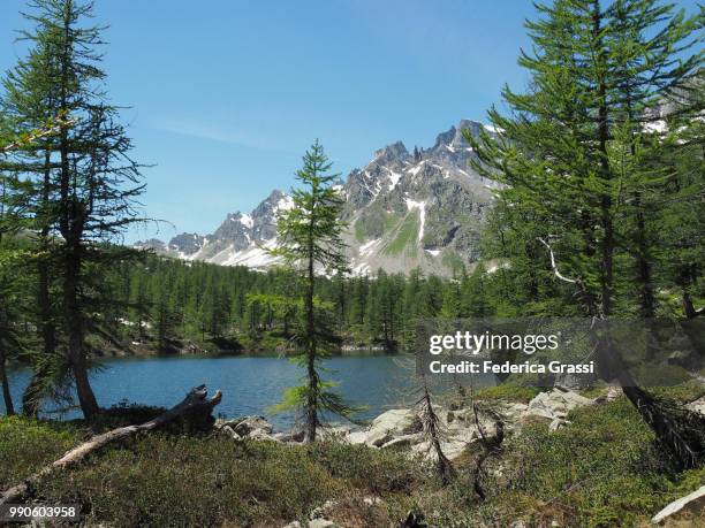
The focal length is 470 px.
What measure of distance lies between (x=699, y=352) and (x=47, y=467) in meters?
25.0

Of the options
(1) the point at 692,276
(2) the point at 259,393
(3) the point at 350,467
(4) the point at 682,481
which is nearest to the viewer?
(4) the point at 682,481

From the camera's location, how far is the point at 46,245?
15.3m

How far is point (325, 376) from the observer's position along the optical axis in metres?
51.4

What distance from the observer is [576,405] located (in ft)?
57.1

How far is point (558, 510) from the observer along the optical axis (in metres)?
7.50

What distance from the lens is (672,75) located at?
9.62 metres

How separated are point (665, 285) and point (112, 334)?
25.4m

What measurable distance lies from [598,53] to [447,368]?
732cm

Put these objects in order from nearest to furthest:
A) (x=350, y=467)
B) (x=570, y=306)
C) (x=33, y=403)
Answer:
(x=350, y=467), (x=33, y=403), (x=570, y=306)

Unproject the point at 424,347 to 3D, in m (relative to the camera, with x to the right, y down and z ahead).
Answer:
(1.83, 2.14, 12.02)

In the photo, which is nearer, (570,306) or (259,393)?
(570,306)

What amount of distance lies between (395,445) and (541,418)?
5263mm

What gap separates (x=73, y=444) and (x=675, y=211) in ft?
55.7

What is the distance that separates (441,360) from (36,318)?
14.2 meters

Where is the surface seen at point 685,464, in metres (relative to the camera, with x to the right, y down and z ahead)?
(5.78, 3.47, 8.20)

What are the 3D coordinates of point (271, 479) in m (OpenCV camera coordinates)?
(-1.69, 4.48, 9.85)

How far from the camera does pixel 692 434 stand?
28.8ft

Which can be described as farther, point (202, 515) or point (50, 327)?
point (50, 327)

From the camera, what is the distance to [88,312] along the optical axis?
626 inches

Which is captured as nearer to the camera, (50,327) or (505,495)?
(505,495)

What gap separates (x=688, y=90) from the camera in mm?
9453

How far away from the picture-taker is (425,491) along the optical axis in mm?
9273
